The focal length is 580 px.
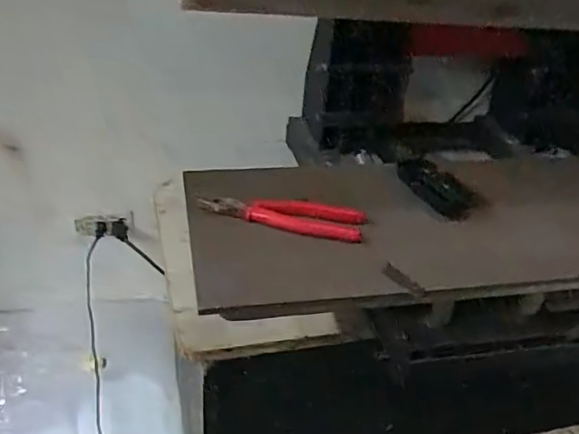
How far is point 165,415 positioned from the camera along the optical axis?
107.9 cm

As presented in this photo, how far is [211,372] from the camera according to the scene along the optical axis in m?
0.668

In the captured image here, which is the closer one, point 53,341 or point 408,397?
point 408,397

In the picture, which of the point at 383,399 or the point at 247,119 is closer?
the point at 383,399

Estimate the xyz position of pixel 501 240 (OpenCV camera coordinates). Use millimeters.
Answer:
(246, 27, 666)

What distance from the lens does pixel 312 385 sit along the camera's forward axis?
0.690 metres

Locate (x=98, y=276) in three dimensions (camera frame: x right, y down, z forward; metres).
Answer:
(-0.413, 0.129, 1.244)

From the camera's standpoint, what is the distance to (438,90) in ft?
3.507

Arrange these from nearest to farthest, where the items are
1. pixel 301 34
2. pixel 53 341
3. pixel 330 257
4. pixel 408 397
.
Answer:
pixel 330 257 < pixel 408 397 < pixel 301 34 < pixel 53 341

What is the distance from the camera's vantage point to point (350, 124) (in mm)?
1092

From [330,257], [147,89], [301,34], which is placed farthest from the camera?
[147,89]

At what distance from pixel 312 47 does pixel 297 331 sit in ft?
1.330

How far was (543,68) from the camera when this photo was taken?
3.348 feet

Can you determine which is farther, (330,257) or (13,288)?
(13,288)

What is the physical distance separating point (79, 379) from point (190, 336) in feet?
1.807

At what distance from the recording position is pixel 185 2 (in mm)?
631

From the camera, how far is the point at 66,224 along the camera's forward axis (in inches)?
46.16

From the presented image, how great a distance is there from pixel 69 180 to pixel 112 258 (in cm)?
18.9

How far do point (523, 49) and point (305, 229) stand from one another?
57.7 cm

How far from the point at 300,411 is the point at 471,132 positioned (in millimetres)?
732

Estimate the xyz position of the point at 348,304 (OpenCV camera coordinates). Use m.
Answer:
(0.056, 0.082, 0.545)

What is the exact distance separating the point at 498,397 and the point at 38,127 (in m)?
0.894

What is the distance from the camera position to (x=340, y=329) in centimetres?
66.5
